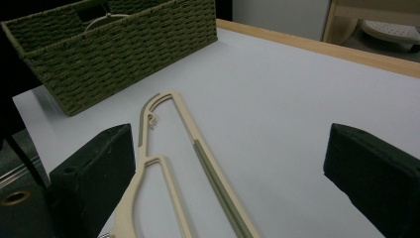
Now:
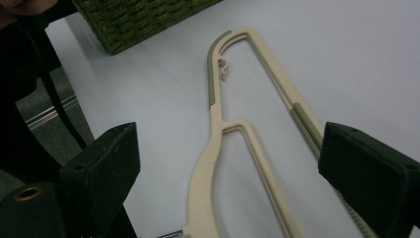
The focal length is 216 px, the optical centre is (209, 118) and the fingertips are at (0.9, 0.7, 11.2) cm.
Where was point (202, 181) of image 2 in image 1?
[127, 200]
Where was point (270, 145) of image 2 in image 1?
[178, 171]
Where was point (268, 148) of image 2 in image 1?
[176, 173]
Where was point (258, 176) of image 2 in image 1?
[168, 196]
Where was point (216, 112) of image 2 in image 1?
[142, 151]
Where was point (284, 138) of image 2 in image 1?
[188, 165]
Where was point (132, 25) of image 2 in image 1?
[85, 94]
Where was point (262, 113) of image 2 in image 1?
[175, 149]
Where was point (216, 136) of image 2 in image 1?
[140, 167]
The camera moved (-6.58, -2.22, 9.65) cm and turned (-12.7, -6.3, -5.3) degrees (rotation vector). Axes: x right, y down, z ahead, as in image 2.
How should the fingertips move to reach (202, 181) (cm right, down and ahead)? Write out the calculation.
Same point in image 1: (127, 200)
Lens distortion: small
Without the rotation = (127, 200) rotated by (12.7, 6.3, 5.3) degrees = (152, 141)
Disparity in x = 152 - 202 = -50 px
Pixels from centre = 152 - 209 = -57 px
Depth = (focal length * move right - pixels from centre * move ahead) / disparity = (216 * (-6.58) - (-57) * 9.65) / (-50) = (-1421.28 - (-550.05)) / (-50) = -871.23 / (-50) = 17.4 cm
Right of the camera = (x - centre x) * depth / focal length = (202 - 209) * 17.4 / 216 = -0.6 cm
Down from the camera = (y - centre y) * depth / focal length = (181 - 118) * 17.4 / 216 = 5.1 cm
Offset = (right, down, depth) - fingertips = (-0.6, 5.1, 17.4) - (0.9, 0.7, 11.2) = (-1.5, 4.4, 6.2) cm
Would the fingertips close on that exact spot? no
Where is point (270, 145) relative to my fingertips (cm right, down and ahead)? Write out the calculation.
Same point in image 1: (178, 171)
Lens distortion: small
Without the rotation = (178, 171) rotated by (12.7, 6.3, 5.3) degrees = (200, 120)
Disparity in x = 200 - 270 = -70 px
Pixels from centre = 200 - 209 = -9 px
Depth = (focal length * move right - pixels from centre * move ahead) / disparity = (216 * (-6.58) - (-9) * 9.65) / (-70) = (-1421.28 - (-86.85)) / (-70) = -1334.43 / (-70) = 19.1 cm
Right of the camera = (x - centre x) * depth / focal length = (270 - 209) * 19.1 / 216 = 5.4 cm
Down from the camera = (y - centre y) * depth / focal length = (145 - 118) * 19.1 / 216 = 2.4 cm
Offset = (right, down, depth) - fingertips = (5.4, 2.4, 19.1) - (0.9, 0.7, 11.2) = (4.5, 1.7, 7.9) cm
Would the fingertips close on that exact spot? no
